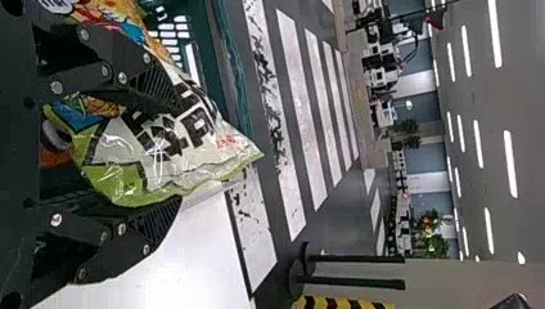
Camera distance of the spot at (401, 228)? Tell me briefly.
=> About 8.90 m.
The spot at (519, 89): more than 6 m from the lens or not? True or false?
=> false
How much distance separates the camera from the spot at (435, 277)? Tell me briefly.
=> Close to 2.35 m.
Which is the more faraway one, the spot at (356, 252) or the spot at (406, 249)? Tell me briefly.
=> The spot at (406, 249), it's more distant.
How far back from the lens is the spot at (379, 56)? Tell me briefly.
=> 8.17 m, roughly.
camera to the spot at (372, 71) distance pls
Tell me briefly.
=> The spot at (372, 71) sits about 8.24 m away.
